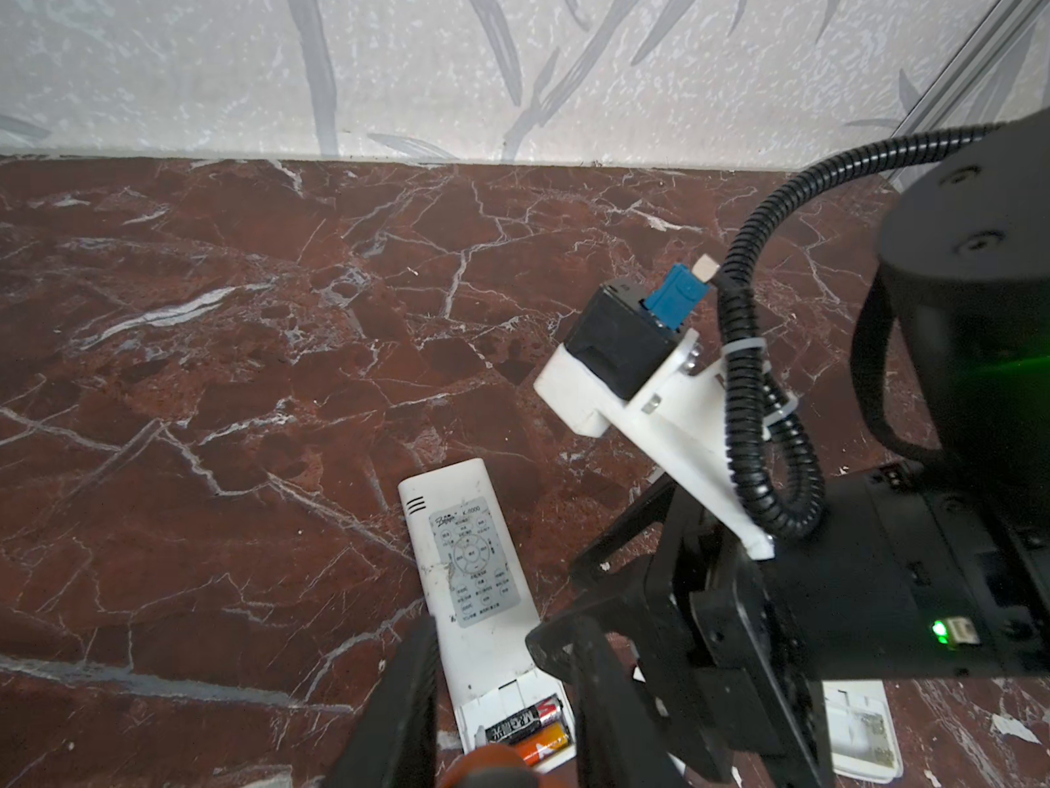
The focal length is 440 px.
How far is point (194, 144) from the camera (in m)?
0.45
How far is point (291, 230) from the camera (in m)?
0.39
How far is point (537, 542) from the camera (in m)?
0.28
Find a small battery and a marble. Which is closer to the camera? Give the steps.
Small battery: pixel (538, 715), depth ~ 21.9 cm
Marble: pixel (188, 349), depth ~ 31.1 cm
Comparison: 21.9 < 31.1
Closer to the camera: small battery
